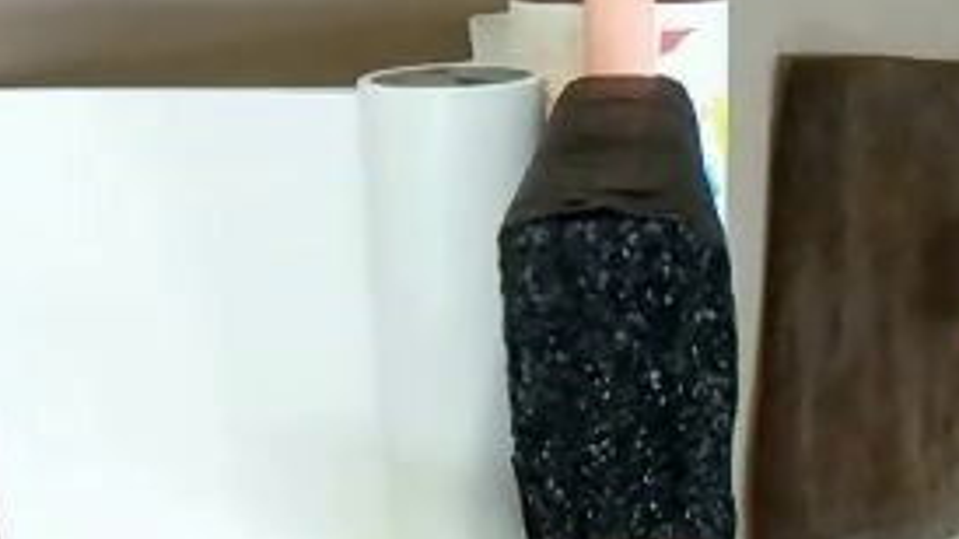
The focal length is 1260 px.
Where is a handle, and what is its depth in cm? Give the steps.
Position in the image: (628, 390)
Edges: (513, 426), (736, 410)
Apparent span = √((736 − 513)² + (426 − 410)²) = 224 px
Real span ≈ 2.0 cm
Depth = focal length × real span / apparent span = 1260 × 2.0 / 224 = 11.2 cm
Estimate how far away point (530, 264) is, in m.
0.106
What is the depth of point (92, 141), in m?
0.190
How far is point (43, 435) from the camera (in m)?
0.209
